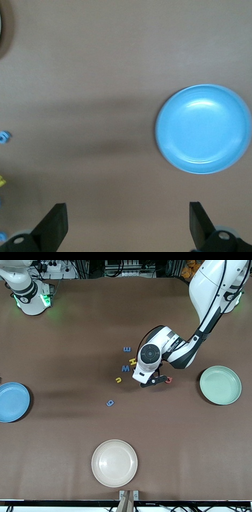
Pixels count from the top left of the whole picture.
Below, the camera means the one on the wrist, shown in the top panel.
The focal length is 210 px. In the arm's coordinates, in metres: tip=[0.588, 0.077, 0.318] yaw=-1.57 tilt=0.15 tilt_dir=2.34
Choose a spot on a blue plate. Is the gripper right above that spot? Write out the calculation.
Blue plate: pixel (204, 129)
Where the gripper would land: (151, 125)
Offset right in the image ≈ 0.117 m
Offset up in the image ≈ -0.007 m
Image right, in the arm's axes = (cos(yaw), sin(yaw)) = (cos(-1.57), sin(-1.57)) = (0.001, -1.000)
Image up, in the arm's axes = (-sin(yaw), cos(yaw)) = (1.000, 0.001)
Move = offset right × image right + offset up × image up = 0.117 × (0.001, -1.000) + (-0.007) × (1.000, 0.001) = (-0.007, -0.117) m
Goal = tip + move = (0.588, 0.077) + (-0.007, -0.117) = (0.581, -0.040) m
Length of the move = √((-0.007)² + (-0.117)²) = 0.117 m
Lined up (within 0.02 m)? 0.117 ≥ 0.02, so no
